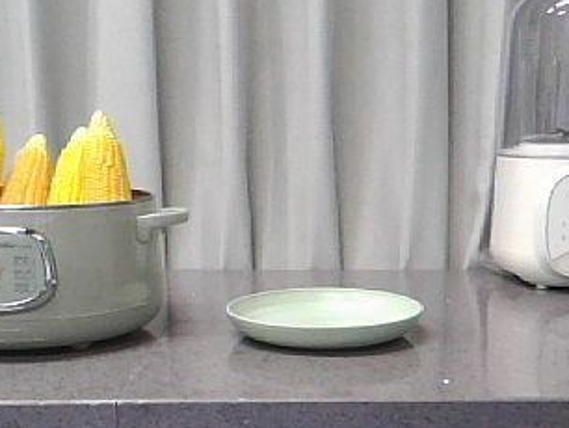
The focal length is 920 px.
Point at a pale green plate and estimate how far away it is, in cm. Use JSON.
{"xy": [300, 328], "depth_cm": 82.7}
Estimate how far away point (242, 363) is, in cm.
81.3
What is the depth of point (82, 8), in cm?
123.5
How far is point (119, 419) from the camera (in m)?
0.706
